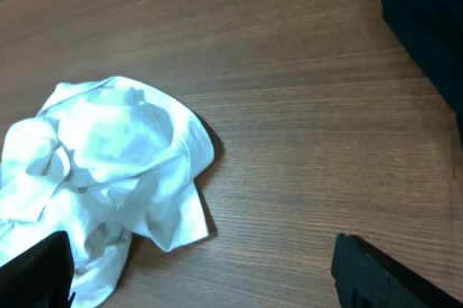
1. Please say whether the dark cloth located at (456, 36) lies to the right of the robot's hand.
yes
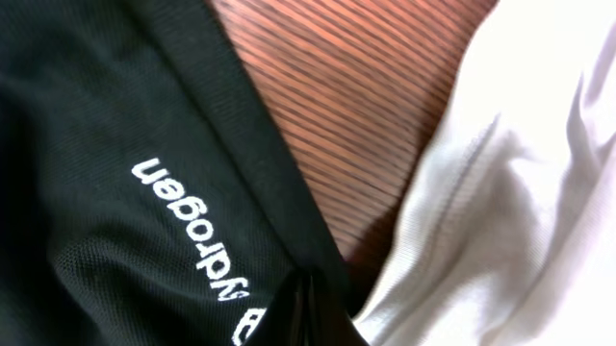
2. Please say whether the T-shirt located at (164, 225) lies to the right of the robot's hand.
no
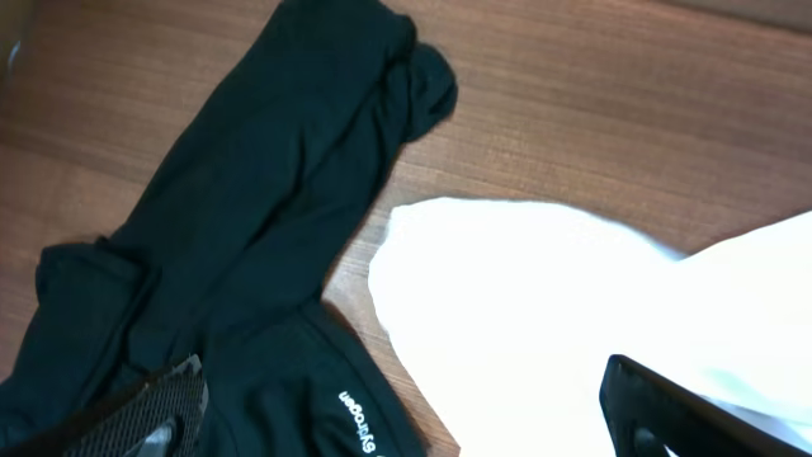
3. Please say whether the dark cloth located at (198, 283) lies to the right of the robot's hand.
no
